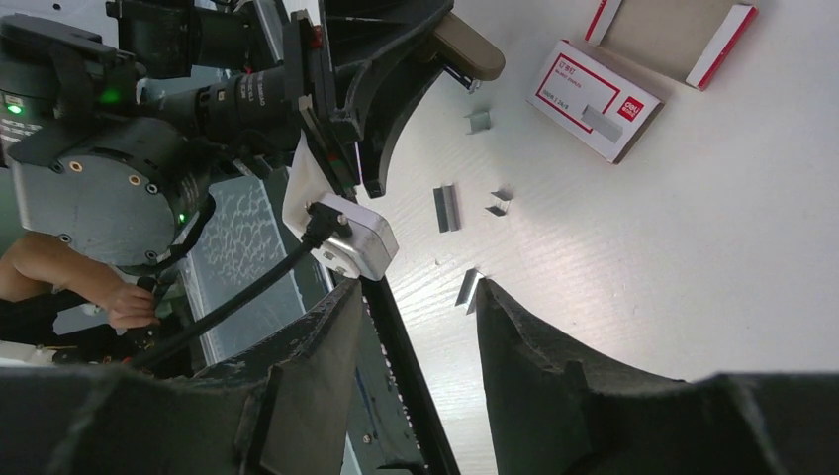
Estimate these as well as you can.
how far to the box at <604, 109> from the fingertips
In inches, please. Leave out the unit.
6.1
